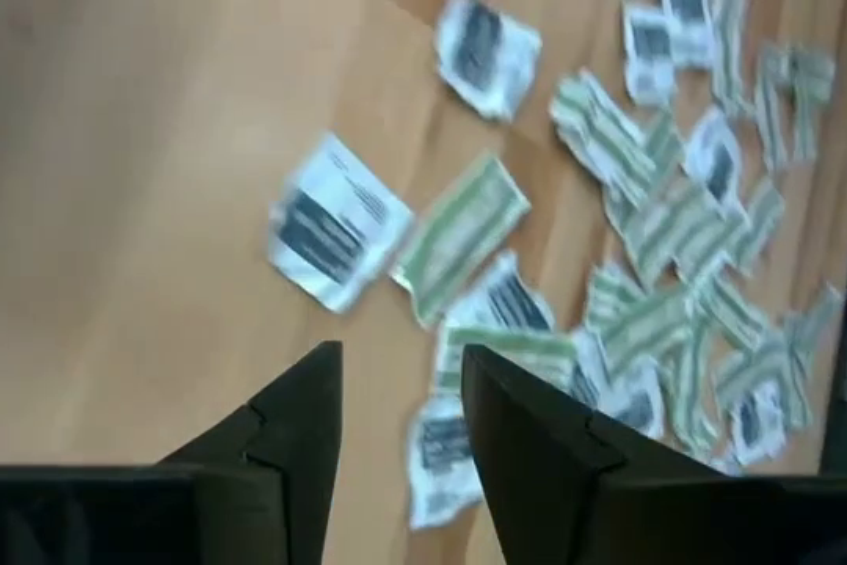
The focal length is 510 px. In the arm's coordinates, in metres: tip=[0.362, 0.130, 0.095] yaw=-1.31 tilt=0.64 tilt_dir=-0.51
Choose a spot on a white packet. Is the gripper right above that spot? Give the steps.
White packet: at (339, 214)
Where the gripper would land: (277, 358)
Error right in the picture ≈ 0.024 m
Error up in the picture ≈ 0.057 m
Picture right, in the arm's axes = (cos(yaw), sin(yaw)) = (cos(-1.31), sin(-1.31)) = (0.258, -0.966)
Picture up, in the arm's axes = (-sin(yaw), cos(yaw)) = (0.966, 0.258)
Move = error right × picture right + error up × picture up = 0.024 × (0.258, -0.966) + 0.057 × (0.966, 0.258) = (0.061, -0.008) m
Target = tip + move = (0.362, 0.130) + (0.061, -0.008) = (0.423, 0.122) m
Distance to move = √(0.061² + (-0.008)²) = 0.062 m
Lined up (within 0.02 m)? 0.062 ≥ 0.02, so no
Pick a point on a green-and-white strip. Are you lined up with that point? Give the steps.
Green-and-white strip: at (482, 204)
Where the gripper would land: (277, 358)
Error right in the picture ≈ 0.099 m
Error up in the picture ≈ 0.070 m
Picture right, in the arm's axes = (cos(yaw), sin(yaw)) = (cos(-1.31), sin(-1.31)) = (0.258, -0.966)
Picture up, in the arm's axes = (-sin(yaw), cos(yaw)) = (0.966, 0.258)
Move = error right × picture right + error up × picture up = 0.099 × (0.258, -0.966) + 0.070 × (0.966, 0.258) = (0.093, -0.078) m
Target = tip + move = (0.362, 0.130) + (0.093, -0.078) = (0.455, 0.052) m
Distance to move = √(0.093² + (-0.078)²) = 0.121 m
Lined up (within 0.02 m)? 0.121 ≥ 0.02, so no
